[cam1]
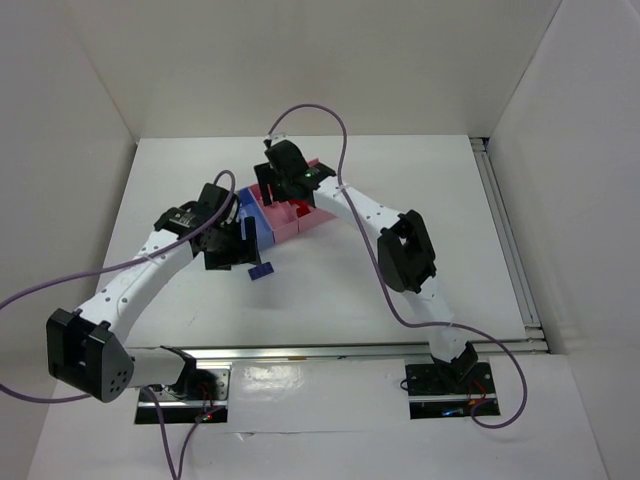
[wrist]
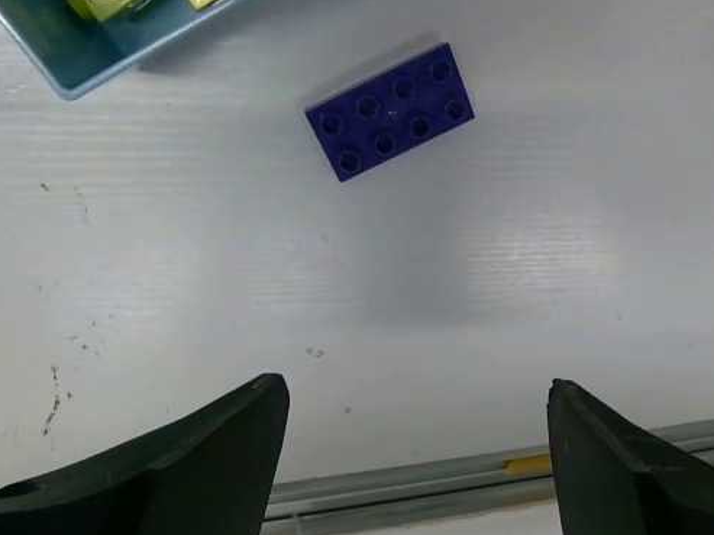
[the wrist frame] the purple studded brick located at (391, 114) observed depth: 228 millimetres
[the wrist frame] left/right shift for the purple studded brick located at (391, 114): Left by 12 millimetres
